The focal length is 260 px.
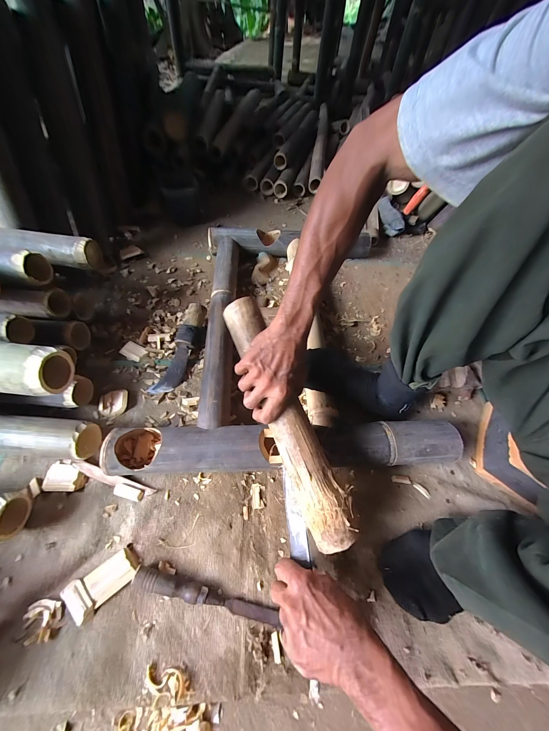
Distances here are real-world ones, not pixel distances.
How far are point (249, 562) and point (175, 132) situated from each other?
119.9 centimetres

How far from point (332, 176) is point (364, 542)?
0.542 meters

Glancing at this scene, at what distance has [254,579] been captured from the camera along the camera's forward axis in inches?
15.69

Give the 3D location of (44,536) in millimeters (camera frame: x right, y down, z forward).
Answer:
(-362, 269, 412)

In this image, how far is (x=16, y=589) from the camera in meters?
0.372

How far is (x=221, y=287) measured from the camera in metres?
0.653

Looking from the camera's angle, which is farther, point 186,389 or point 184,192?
point 184,192

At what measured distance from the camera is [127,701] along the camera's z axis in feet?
1.080

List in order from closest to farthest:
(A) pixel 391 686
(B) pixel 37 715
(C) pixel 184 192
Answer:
(A) pixel 391 686, (B) pixel 37 715, (C) pixel 184 192

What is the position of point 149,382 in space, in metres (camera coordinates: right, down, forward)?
(-0.272, 0.036, 0.570)

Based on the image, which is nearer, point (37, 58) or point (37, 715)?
point (37, 715)

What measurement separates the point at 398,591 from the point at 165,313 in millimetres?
718

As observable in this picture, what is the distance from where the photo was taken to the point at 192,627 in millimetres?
368

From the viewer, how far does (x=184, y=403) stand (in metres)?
0.546

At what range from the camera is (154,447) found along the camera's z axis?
46.4 cm

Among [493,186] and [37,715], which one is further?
[37,715]

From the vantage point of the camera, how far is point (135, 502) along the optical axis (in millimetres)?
444

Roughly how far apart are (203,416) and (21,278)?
0.418 metres

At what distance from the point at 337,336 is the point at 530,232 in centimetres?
49.0

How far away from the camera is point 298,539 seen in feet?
1.248

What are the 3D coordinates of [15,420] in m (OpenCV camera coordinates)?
(-0.431, 0.092, 0.437)

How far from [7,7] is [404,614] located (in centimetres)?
126.7

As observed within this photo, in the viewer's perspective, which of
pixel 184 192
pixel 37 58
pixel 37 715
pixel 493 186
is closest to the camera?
pixel 493 186
